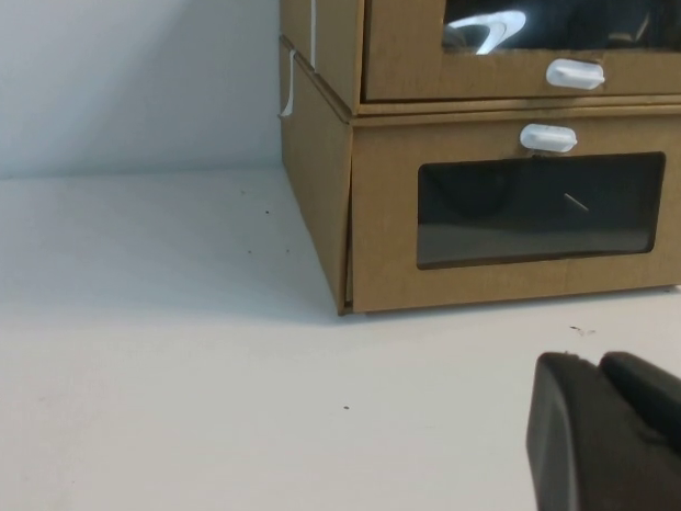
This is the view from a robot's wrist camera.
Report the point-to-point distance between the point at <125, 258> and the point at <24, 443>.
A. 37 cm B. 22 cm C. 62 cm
B.

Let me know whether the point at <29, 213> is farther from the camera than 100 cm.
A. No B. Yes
A.

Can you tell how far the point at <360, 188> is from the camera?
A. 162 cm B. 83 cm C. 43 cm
C.

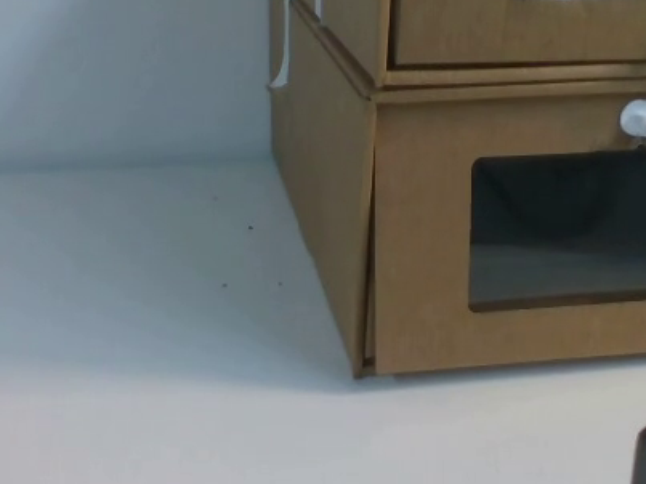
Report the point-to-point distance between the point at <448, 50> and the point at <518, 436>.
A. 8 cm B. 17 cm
B.

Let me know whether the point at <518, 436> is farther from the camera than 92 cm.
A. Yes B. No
B.

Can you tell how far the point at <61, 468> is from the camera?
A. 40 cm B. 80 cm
A.

